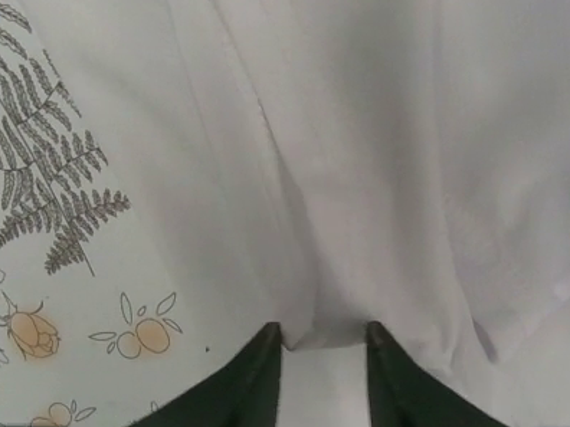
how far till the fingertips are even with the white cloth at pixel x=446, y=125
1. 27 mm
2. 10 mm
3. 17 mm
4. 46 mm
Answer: 4
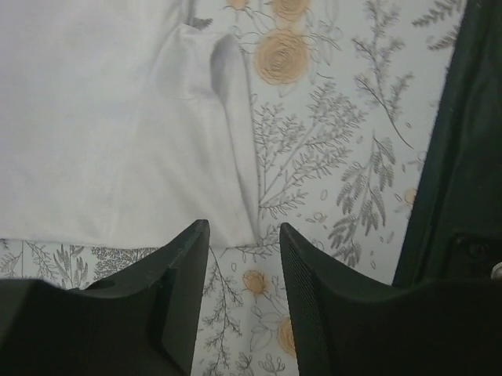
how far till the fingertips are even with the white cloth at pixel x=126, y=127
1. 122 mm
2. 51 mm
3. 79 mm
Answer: 1
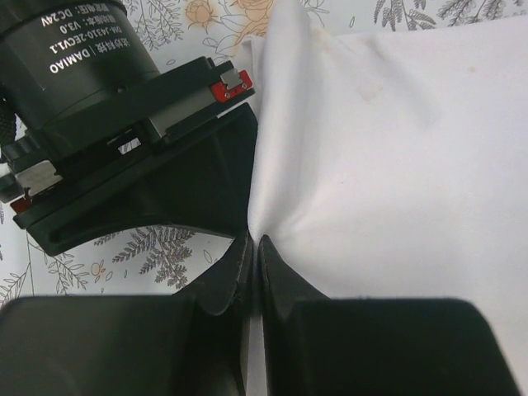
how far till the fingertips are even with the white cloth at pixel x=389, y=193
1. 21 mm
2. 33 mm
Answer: 2
